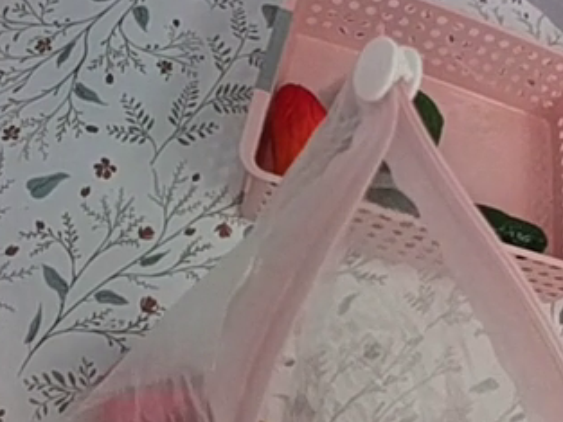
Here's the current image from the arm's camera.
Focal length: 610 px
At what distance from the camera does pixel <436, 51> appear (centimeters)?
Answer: 51.9 cm
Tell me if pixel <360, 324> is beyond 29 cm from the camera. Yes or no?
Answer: yes
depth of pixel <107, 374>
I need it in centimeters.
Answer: 38.0 cm
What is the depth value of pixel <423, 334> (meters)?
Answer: 0.432 m
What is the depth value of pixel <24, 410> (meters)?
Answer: 0.358 m
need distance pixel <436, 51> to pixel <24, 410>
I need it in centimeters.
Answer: 43.6 cm
